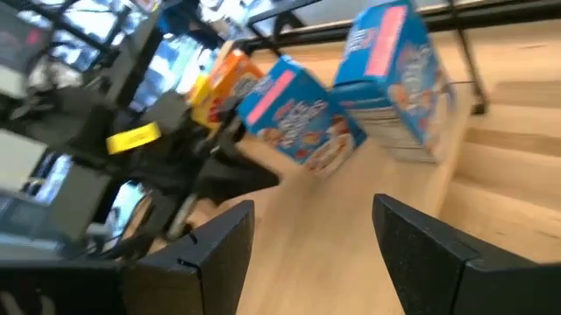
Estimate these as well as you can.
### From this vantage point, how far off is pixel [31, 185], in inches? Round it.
About 101 in

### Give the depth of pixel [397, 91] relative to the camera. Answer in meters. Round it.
About 0.18 m

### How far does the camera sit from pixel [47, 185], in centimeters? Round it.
About 261 cm

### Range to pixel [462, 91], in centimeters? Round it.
About 26 cm

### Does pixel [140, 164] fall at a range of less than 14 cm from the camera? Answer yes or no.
No

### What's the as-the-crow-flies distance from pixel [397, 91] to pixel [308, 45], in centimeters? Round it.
About 41 cm

